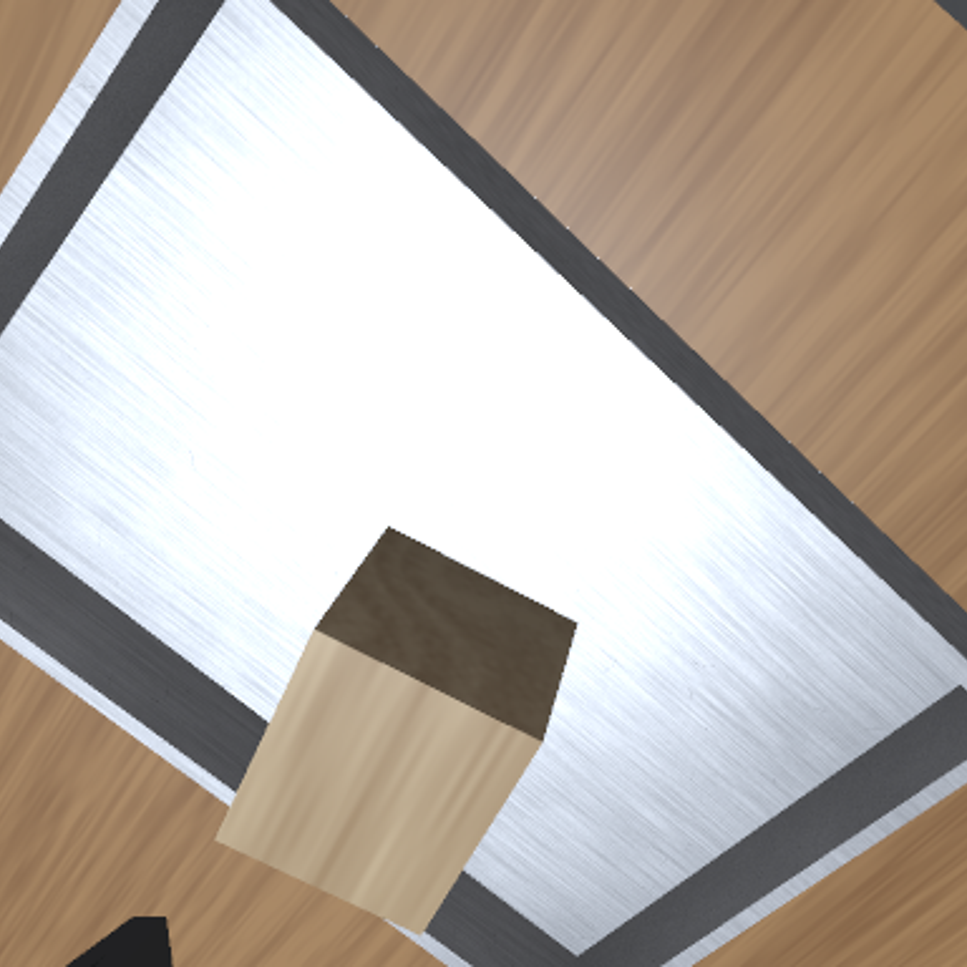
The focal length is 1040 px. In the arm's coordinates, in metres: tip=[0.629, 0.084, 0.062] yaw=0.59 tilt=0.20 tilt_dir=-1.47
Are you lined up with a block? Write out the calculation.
Block: at (401, 731)
Where the gripper would land: (704, 484)
Gap right in the picture: about -0.044 m
Gap up in the picture: about -0.028 m
Picture right, in the arm's axes = (cos(yaw), sin(yaw)) = (cos(0.59), sin(0.59)) = (0.831, 0.556)
Picture up, in the arm's axes = (-sin(yaw), cos(yaw)) = (-0.556, 0.831)
Move = gap right * picture right + gap up * picture up = -0.044 * (0.831, 0.556) + (-0.028) * (-0.556, 0.831) = (-0.021, -0.048) m
New position = tip + move = (0.629, 0.084) + (-0.021, -0.048) = (0.608, 0.036) m
Length of the move = sqrt((-0.021)^2 + (-0.048)^2) = 0.052 m
Lined up (within 0.02 m)? 0.052 >= 0.02, so no
